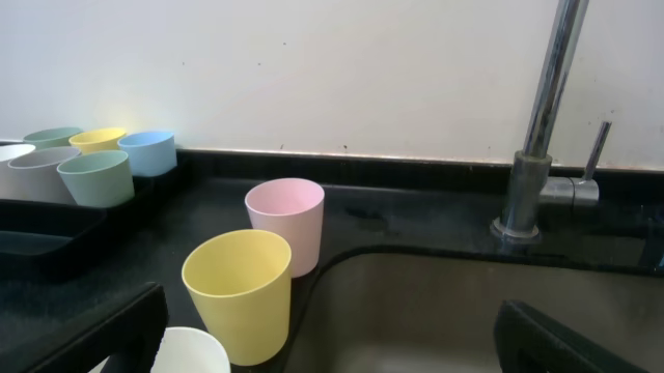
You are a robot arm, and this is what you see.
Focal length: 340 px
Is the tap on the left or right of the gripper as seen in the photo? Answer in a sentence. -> To grasp the tap, the jaws have to slide right.
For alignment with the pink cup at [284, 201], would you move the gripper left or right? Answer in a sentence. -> In this image, the pink cup at [284, 201] sits on the gripper's left.
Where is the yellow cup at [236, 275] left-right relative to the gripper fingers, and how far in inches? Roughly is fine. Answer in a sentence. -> The side-to-side move that centers the gripper on the yellow cup at [236, 275] is 3 inches to the left.
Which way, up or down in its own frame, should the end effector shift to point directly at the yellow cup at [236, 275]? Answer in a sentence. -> For pointing at the yellow cup at [236, 275], the required vertical shift in the tool frame is down.
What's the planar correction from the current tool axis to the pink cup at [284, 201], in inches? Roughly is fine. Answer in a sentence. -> To center the pink cup at [284, 201] on the tool axis, the gripper moves 2 inches to the left and 4 inches down.
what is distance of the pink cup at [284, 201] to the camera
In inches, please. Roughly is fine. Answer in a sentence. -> The distance from the camera to the pink cup at [284, 201] is 14 inches.
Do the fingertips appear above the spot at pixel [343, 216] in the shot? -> No.
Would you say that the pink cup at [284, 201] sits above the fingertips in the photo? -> Yes.
